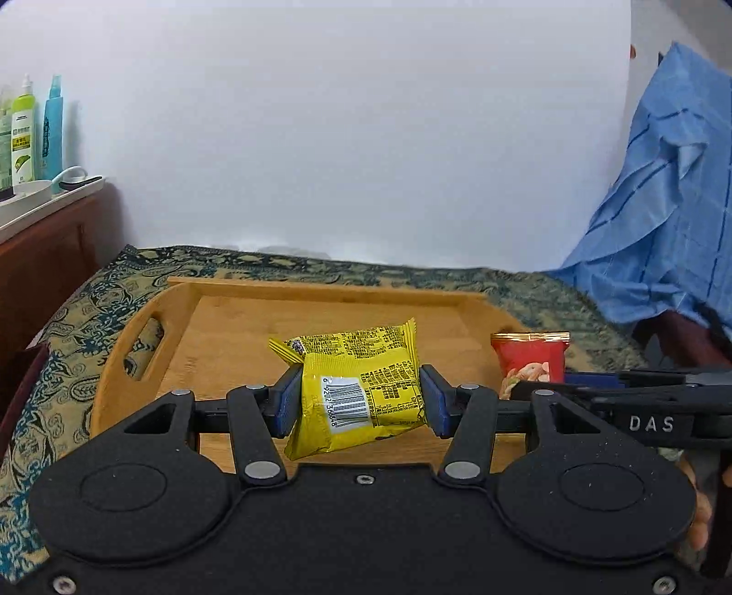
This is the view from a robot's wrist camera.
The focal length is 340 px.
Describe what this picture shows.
A black gripper holds a yellow packet in front of a tray on a patterned cloth, while another gripper marked DAS holds a red packet at the right.
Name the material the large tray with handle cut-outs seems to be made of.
Wood
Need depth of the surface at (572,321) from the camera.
about 17.7 inches
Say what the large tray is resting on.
A patterned cloth
